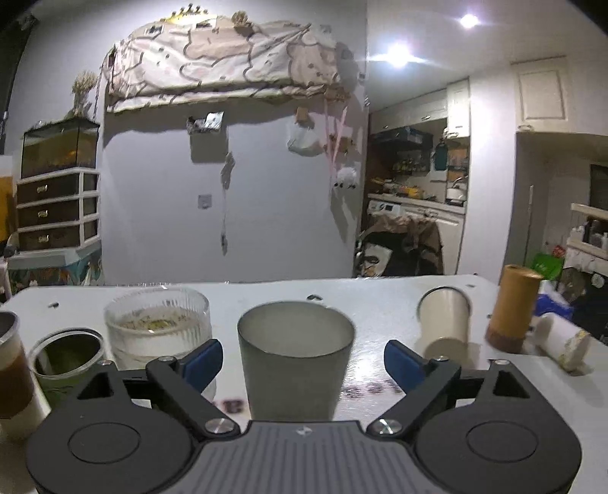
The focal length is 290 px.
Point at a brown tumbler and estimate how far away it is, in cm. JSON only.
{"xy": [512, 316], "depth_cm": 32.1}
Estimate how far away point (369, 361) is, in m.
0.322
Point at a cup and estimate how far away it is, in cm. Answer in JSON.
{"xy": [309, 383], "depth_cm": 15.9}
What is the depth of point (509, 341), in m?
0.327
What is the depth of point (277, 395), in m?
0.162
